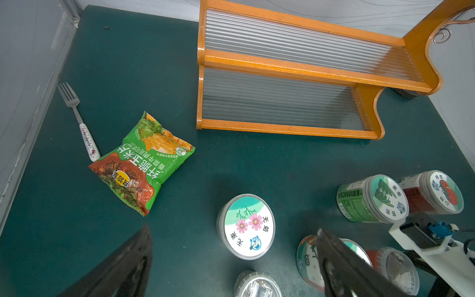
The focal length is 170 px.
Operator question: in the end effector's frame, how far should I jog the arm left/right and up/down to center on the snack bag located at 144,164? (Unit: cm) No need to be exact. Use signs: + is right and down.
(-16, 7)

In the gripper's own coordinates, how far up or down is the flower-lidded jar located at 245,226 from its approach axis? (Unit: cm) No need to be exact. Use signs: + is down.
12

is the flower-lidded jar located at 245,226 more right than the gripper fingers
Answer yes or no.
Yes

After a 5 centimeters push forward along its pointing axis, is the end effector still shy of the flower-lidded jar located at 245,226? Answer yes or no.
Yes

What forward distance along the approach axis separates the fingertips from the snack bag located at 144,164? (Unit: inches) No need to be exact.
7

